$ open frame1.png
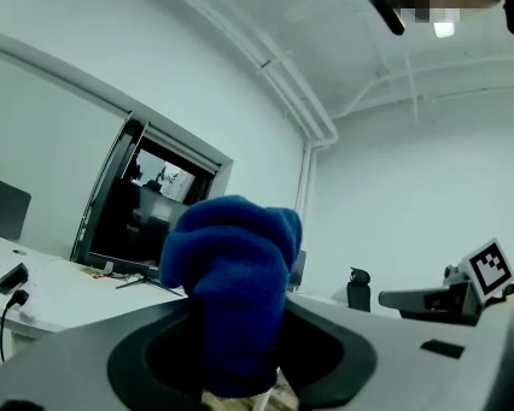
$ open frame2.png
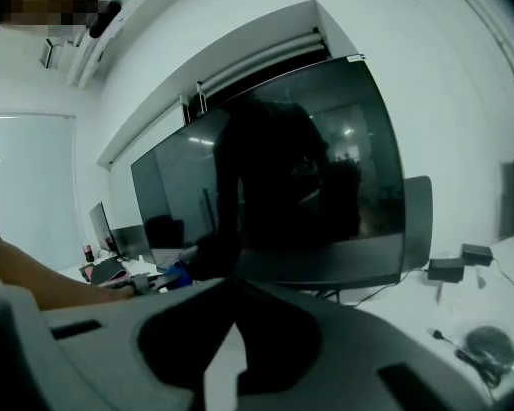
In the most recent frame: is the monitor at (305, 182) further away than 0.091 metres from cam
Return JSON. {"value": true}
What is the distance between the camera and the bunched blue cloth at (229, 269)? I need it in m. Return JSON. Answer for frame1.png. {"value_m": 0.09}
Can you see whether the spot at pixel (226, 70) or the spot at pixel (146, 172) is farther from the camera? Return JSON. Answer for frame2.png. {"value": "spot at pixel (226, 70)"}
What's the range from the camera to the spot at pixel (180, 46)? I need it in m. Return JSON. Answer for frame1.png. {"value_m": 1.12}
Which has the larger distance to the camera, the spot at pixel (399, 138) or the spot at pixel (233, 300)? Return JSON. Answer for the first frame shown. {"value": "spot at pixel (399, 138)"}
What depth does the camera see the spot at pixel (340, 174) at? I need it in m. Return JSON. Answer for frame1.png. {"value_m": 2.30}
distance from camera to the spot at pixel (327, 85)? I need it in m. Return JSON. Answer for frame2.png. {"value_m": 0.18}
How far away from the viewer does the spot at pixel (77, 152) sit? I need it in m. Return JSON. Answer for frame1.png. {"value_m": 0.76}
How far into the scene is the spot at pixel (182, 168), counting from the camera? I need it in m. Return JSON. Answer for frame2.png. {"value_m": 0.29}
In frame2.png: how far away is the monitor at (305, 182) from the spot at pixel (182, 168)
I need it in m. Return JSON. {"value_m": 0.24}
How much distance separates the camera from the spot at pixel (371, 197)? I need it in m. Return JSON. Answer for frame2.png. {"value_m": 0.19}
